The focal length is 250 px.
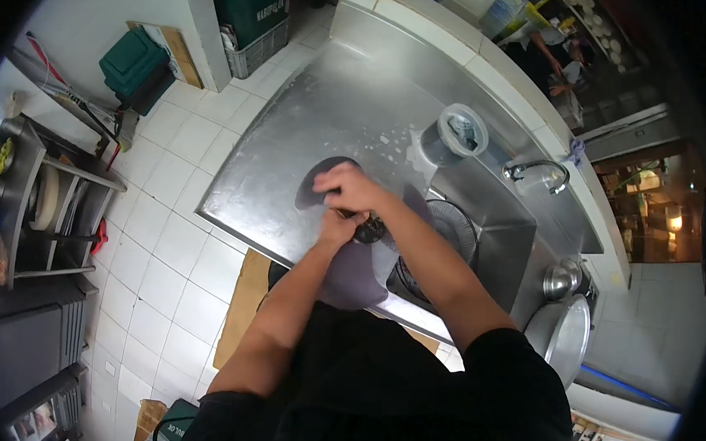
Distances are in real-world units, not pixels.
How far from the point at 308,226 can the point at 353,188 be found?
0.523 feet

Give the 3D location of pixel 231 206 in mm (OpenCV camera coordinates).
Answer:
(-277, -36, 527)

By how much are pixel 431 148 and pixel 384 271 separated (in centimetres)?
37.4

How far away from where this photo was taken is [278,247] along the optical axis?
1.798 feet

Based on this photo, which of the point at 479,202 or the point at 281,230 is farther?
the point at 479,202

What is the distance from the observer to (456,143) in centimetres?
56.8

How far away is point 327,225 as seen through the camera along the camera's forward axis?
0.511 meters

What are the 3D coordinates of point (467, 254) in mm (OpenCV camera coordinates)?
(522, 146, 1049)

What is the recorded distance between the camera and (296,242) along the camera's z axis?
0.559 meters

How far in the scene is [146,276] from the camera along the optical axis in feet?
3.325

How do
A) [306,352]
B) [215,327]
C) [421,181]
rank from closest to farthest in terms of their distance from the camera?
1. [421,181]
2. [215,327]
3. [306,352]

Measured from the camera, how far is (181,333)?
1049mm

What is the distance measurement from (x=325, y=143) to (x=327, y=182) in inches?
5.51

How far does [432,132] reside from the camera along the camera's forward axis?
683 mm

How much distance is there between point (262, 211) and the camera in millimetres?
546

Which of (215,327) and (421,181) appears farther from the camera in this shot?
(215,327)

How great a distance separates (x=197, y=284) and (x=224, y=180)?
2.979 ft

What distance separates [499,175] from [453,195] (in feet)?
1.031

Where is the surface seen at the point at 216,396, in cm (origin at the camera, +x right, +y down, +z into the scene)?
(-14.8, 19.1, 19.2)

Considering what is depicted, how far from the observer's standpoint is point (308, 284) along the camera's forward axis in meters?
0.395

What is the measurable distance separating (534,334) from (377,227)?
0.736m

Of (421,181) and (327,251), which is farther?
(421,181)

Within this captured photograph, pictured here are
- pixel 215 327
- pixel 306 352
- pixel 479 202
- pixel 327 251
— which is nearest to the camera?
pixel 327 251
